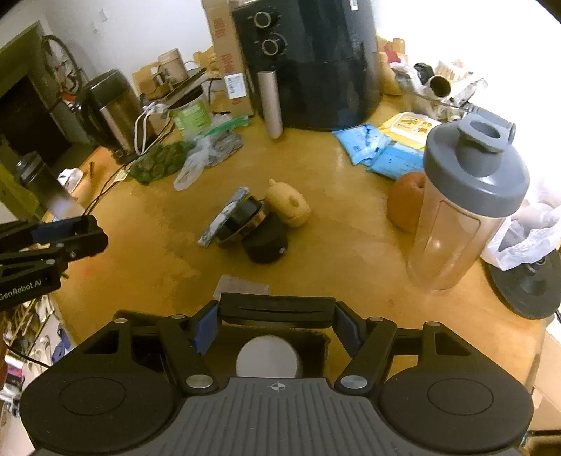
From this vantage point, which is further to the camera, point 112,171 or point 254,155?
point 112,171

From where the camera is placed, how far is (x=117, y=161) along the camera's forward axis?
63.5 cm

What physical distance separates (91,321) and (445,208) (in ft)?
1.632

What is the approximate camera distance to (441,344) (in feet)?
0.237

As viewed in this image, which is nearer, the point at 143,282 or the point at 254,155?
the point at 143,282

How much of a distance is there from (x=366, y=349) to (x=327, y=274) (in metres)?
0.239

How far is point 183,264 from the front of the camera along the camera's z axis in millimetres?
368

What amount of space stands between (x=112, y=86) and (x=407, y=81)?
67.2 cm

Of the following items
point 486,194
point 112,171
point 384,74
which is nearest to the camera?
point 486,194

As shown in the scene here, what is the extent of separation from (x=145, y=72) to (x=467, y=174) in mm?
1554

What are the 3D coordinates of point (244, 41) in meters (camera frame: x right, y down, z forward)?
(-0.064, -0.377, 0.385)

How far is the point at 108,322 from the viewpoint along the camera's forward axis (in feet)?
1.102

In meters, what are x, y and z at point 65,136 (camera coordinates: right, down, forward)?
(-3.681, -1.840, 3.125)

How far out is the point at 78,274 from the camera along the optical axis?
0.417 meters

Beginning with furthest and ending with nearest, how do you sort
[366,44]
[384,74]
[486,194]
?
1. [384,74]
2. [366,44]
3. [486,194]

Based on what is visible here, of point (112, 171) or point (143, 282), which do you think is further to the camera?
point (112, 171)

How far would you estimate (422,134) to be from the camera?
0.362m

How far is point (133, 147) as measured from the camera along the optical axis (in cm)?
61.6

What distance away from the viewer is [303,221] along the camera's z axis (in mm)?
341

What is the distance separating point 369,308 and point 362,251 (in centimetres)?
7.7

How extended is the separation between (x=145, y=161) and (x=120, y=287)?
287mm

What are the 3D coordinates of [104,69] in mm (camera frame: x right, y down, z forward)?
(-1264, -1261, 1274)

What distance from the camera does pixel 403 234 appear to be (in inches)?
12.44
